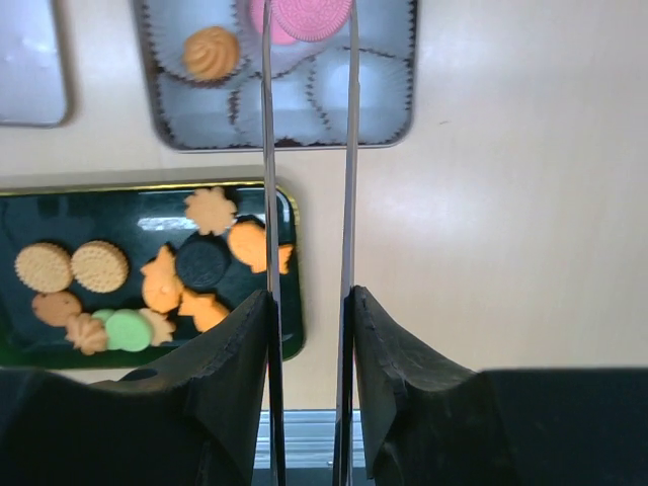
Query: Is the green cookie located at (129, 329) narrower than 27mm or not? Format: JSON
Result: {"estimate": false}
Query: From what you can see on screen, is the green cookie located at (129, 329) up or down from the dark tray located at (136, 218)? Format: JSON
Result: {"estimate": "down"}
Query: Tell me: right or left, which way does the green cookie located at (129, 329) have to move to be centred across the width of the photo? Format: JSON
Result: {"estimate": "right"}
